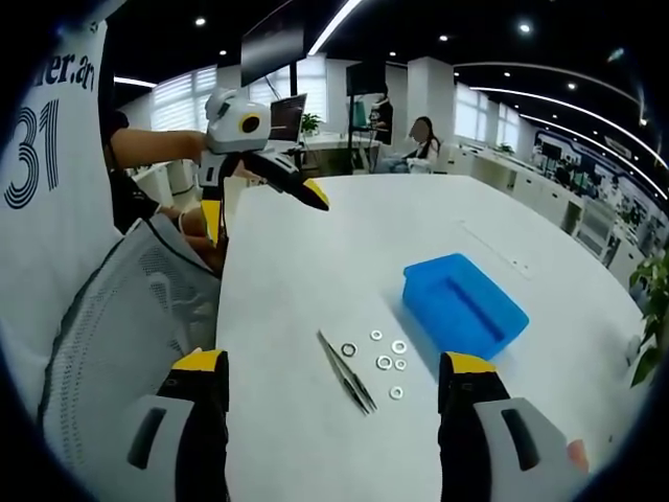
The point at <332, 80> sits 334 cm from the camera.
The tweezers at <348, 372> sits 22 cm from the camera.
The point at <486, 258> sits 40 cm from the camera.
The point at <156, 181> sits 219 cm from the camera.
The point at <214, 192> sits 20 cm from the camera.
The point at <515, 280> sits 34 cm from the camera.
